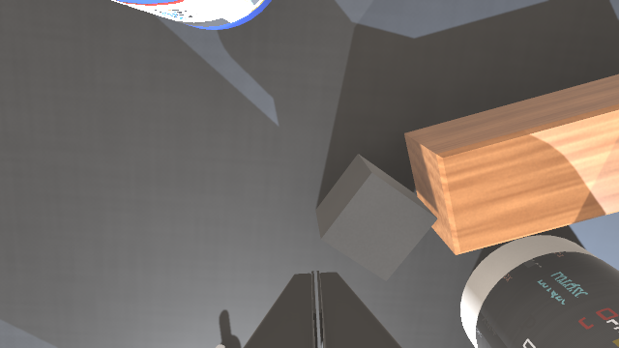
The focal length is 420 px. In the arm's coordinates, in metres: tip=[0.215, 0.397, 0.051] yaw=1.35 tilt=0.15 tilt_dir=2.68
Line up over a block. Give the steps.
Block: at (372, 217)
Where the gripper would land: (307, 218)
Gap right in the image ≈ 0.021 m
Gap up in the image ≈ 0.009 m
Image right, in the arm's axes = (cos(yaw), sin(yaw)) = (cos(1.35), sin(1.35)) = (0.219, 0.976)
Image up, in the arm's axes = (-sin(yaw), cos(yaw)) = (-0.976, 0.219)
Move = gap right · image right + gap up · image up = 0.021 · (0.219, 0.976) + 0.009 · (-0.976, 0.219) = (-0.004, 0.022) m
New position = tip + move = (0.215, 0.397) + (-0.004, 0.022) = (0.211, 0.419) m
Distance to move = √((-0.004)² + 0.022²) = 0.022 m
Lined up already (within 0.02 m)? 0.022 ≥ 0.02, so no
